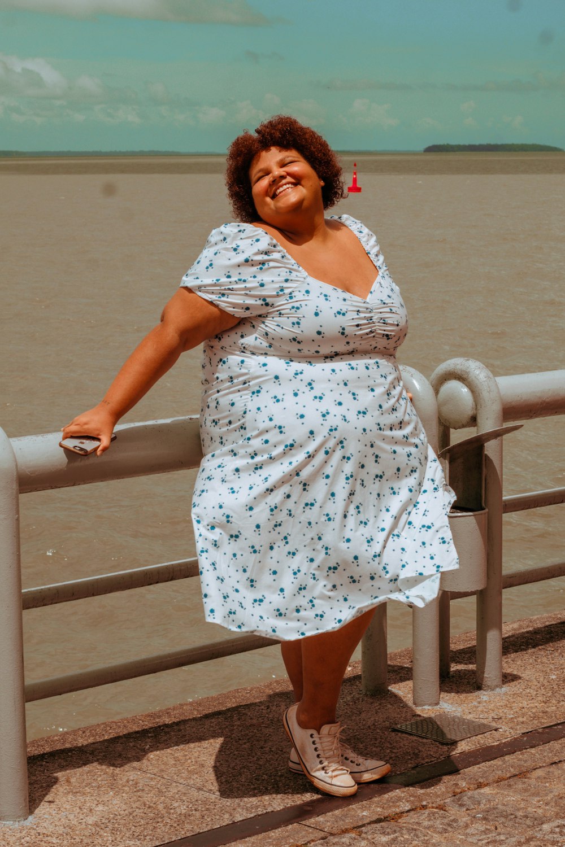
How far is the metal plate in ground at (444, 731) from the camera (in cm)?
351.8
